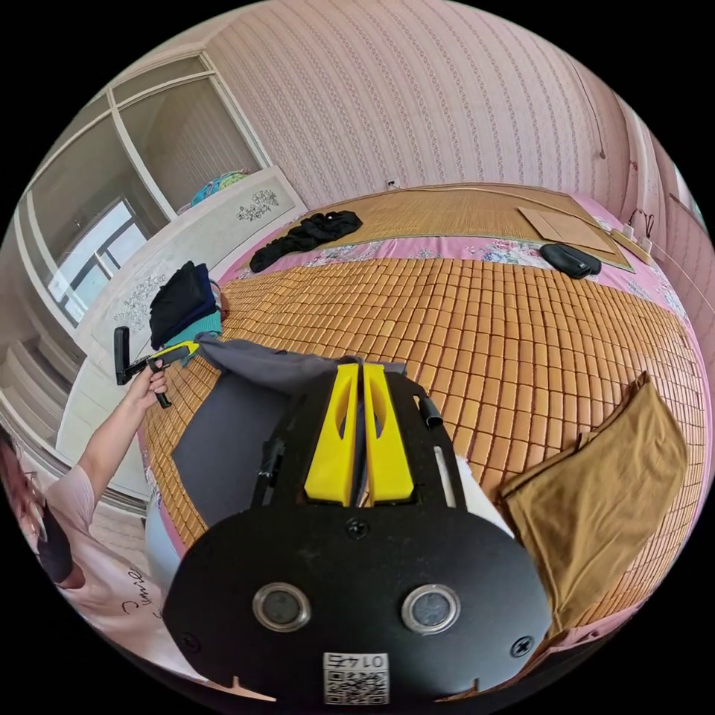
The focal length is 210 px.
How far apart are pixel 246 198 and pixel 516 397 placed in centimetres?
169.6

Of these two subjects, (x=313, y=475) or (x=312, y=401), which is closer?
(x=313, y=475)

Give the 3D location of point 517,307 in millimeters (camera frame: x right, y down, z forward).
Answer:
(266, -97, 285)

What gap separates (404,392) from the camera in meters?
0.093

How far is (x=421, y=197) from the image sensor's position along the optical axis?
78.3 cm

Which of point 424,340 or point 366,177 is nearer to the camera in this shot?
point 424,340

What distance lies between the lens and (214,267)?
990mm

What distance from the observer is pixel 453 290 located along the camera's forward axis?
13.79 inches

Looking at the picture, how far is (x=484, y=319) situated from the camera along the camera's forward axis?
29.3 centimetres

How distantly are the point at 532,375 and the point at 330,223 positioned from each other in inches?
33.04

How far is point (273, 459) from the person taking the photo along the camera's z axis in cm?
6.6

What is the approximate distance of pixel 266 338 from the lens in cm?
47.4

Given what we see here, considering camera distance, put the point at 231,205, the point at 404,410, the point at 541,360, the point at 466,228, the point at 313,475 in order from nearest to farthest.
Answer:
the point at 313,475
the point at 404,410
the point at 541,360
the point at 466,228
the point at 231,205

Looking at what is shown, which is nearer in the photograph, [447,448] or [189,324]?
[447,448]

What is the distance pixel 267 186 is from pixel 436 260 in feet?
4.944

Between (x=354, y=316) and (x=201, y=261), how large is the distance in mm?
1160

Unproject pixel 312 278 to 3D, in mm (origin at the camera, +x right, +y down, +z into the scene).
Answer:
(-137, -257, 574)

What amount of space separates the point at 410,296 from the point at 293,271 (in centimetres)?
44.2

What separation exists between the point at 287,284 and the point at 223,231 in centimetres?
90.9

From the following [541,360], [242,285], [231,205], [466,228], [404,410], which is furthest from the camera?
[231,205]

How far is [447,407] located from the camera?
242mm

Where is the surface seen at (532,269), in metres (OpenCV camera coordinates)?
(0.361, -0.201, 0.316)

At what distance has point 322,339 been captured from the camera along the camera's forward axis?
39.2 cm
